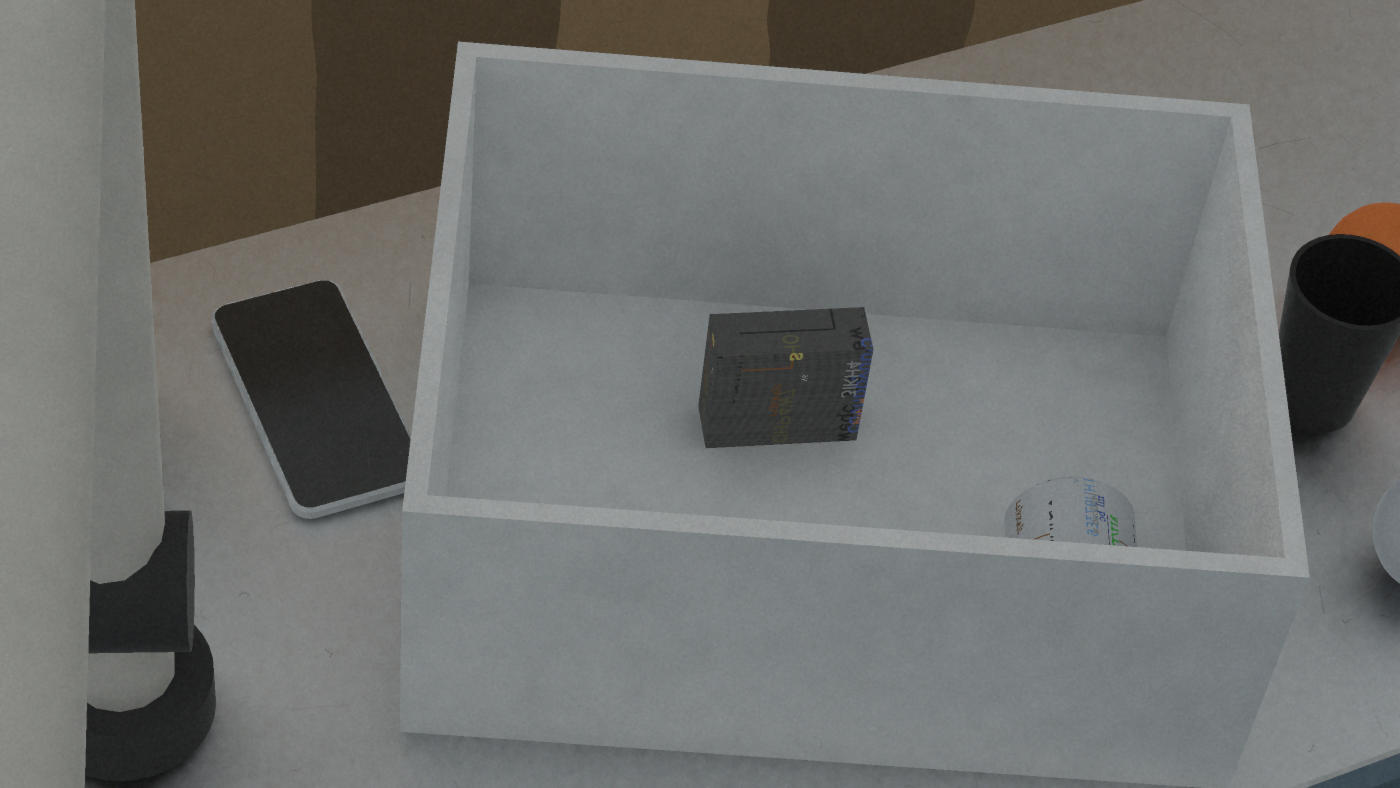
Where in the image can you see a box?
[784, 377]

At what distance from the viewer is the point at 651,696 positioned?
1.42 metres

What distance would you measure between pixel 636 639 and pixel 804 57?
921 mm

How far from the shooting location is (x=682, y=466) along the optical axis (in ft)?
5.14

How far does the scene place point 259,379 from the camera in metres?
1.57

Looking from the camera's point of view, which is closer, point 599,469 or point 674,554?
point 674,554

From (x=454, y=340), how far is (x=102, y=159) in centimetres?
32.8

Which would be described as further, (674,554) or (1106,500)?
(1106,500)

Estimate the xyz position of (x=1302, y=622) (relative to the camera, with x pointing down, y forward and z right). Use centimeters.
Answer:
(11.6, 153.8, 30.5)

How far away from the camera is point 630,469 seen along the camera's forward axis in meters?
1.56

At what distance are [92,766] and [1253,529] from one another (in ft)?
1.80

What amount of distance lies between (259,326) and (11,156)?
67.7 cm

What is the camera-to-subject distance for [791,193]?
5.179 ft

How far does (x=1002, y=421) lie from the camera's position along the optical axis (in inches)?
63.18

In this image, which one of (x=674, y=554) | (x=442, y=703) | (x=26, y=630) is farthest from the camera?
(x=442, y=703)

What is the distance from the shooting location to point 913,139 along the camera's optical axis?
1.55 meters

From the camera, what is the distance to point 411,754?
1.44 metres

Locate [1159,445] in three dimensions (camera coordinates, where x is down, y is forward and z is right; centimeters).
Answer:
(2.7, 160.3, 24.3)
